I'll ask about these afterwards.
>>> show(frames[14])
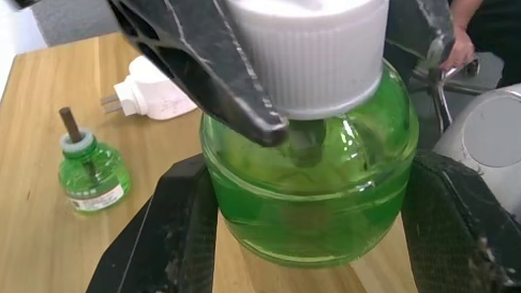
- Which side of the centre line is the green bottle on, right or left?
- Left.
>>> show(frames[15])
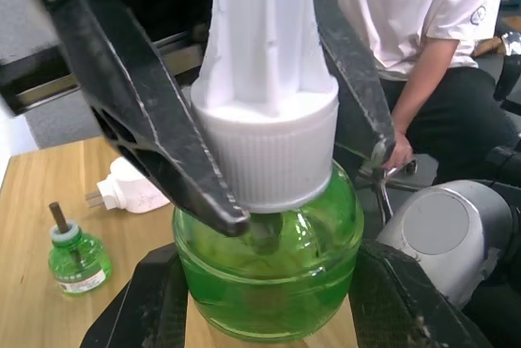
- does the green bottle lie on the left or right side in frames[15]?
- Left.
